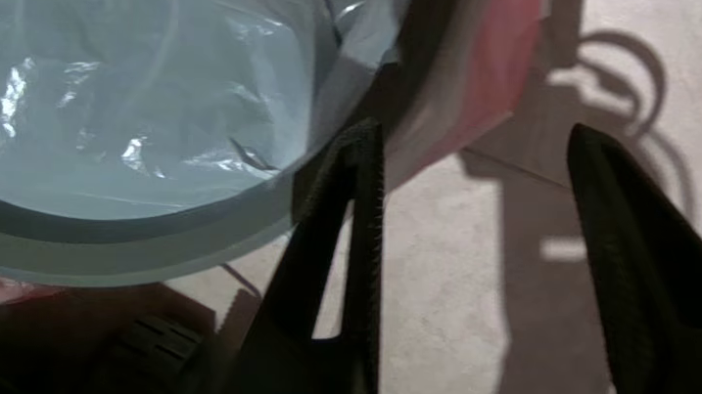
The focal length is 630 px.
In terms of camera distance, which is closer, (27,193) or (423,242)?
(27,193)

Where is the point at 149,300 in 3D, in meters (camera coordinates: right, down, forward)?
(-0.174, 0.090, 0.581)

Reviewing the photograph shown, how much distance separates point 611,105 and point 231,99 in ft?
1.068

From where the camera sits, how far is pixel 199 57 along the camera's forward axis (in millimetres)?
188

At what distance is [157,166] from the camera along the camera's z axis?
0.187m

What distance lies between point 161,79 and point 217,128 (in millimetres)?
22

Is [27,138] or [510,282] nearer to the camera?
[27,138]

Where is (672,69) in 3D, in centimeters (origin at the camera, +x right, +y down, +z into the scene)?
(22.0, -8.7, 40.4)

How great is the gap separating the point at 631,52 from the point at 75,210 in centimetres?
35.9

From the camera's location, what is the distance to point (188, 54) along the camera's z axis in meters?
0.188

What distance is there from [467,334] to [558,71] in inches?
9.16

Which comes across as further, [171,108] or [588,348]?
[588,348]

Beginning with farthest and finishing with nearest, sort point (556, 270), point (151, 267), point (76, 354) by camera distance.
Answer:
point (76, 354) → point (556, 270) → point (151, 267)

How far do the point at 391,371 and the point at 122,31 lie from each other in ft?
1.426

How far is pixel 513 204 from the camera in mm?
473

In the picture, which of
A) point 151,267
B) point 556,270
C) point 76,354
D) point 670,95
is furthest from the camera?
point 76,354

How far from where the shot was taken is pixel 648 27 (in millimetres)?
396

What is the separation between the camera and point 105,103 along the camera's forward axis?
18.8 cm

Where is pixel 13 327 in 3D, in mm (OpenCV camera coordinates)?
(-308, 119, 627)

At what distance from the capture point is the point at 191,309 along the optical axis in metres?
0.578

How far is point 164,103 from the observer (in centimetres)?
18.7

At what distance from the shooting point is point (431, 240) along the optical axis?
19.69 inches

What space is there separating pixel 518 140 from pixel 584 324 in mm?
167
